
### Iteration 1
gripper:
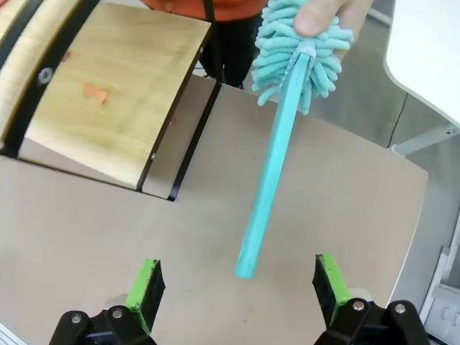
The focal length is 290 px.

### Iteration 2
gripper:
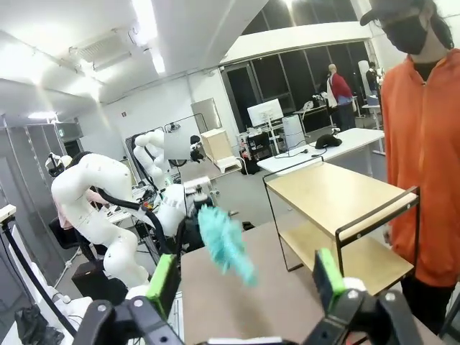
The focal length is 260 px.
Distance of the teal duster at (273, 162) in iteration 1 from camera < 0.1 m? No
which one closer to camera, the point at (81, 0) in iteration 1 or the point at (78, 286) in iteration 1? point at (81, 0) in iteration 1
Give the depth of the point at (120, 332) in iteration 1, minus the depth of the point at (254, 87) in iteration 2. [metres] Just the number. -6.112
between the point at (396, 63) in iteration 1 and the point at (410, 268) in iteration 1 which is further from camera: point at (410, 268) in iteration 1
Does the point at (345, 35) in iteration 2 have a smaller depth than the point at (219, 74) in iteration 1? No
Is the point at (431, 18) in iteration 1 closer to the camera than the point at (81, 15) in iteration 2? Yes
